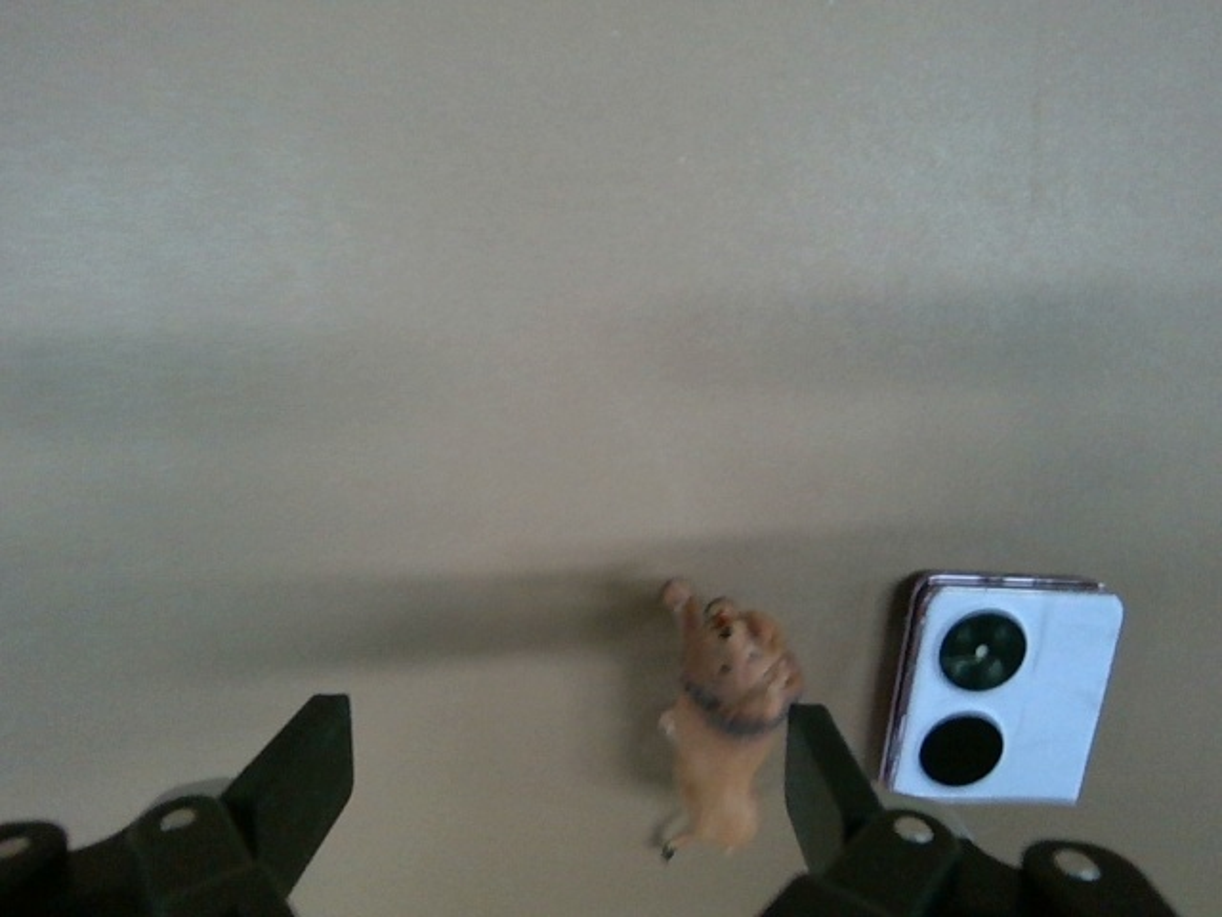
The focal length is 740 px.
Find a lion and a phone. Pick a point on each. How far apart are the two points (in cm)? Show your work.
Lion: pixel (724, 721), depth ≈ 20.9 cm
Phone: pixel (1003, 686), depth ≈ 25.7 cm
Offset in the image plane ≈ 10.5 cm
Depth offset = 25.7 - 20.9 = 4.8 cm
Distance = sqrt(offset in the image plane^2 + depth offset^2) = sqrt(10.5^2 + 4.8^2) = 11.5 cm
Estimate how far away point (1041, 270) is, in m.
0.242
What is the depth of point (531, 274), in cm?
23.4
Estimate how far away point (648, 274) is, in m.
0.236
